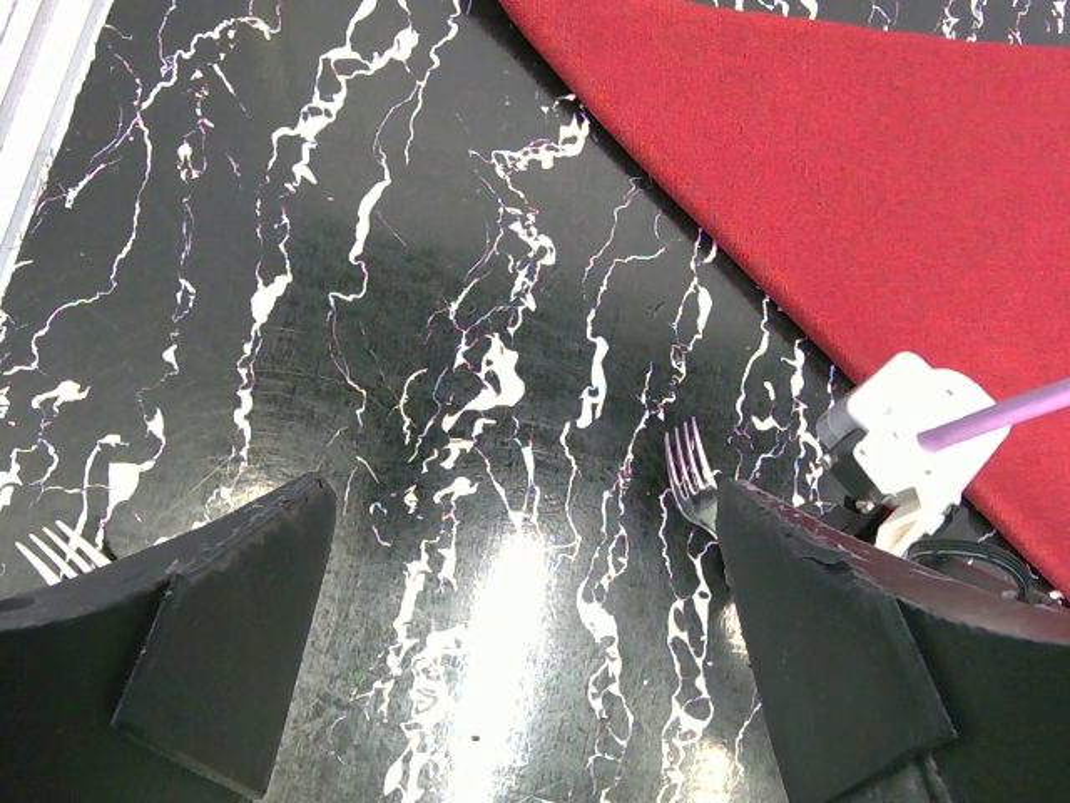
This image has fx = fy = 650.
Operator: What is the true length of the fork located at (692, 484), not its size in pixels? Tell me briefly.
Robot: 6.2 cm end to end.
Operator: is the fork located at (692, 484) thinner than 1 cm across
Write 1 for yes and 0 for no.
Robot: 0
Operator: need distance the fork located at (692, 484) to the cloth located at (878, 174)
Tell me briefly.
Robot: About 24.5 cm, straight-line.
